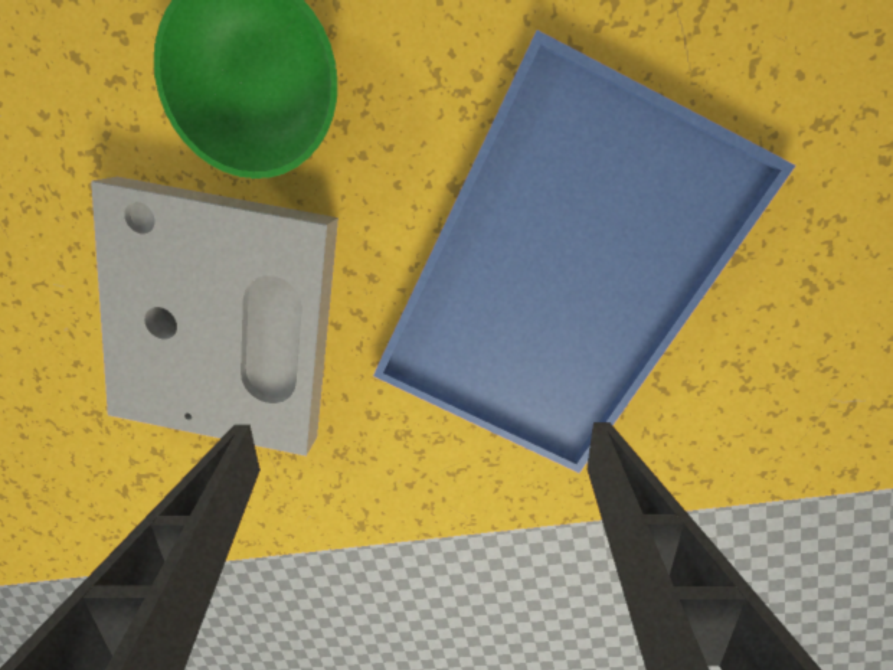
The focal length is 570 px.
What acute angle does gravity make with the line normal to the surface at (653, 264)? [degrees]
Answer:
0
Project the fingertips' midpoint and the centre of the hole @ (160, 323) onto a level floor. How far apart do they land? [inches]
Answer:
6
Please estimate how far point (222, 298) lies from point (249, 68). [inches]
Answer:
4
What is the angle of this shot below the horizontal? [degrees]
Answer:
69
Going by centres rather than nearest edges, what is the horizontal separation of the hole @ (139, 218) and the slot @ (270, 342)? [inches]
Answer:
3
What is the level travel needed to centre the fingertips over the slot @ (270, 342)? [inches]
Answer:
4
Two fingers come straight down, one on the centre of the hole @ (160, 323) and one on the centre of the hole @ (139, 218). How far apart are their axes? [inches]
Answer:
2
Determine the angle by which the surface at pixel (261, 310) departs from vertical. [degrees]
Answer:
90
